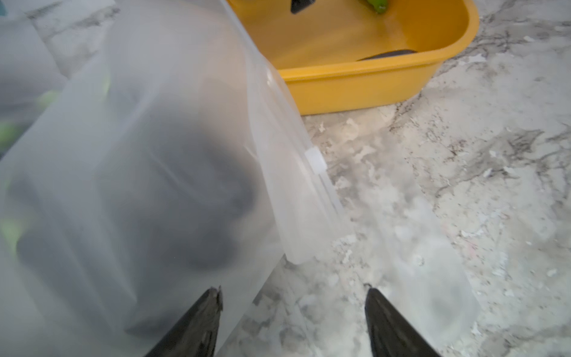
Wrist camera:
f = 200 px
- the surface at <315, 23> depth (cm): 28
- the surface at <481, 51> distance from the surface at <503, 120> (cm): 9
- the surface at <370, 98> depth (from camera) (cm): 20
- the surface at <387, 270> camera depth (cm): 17
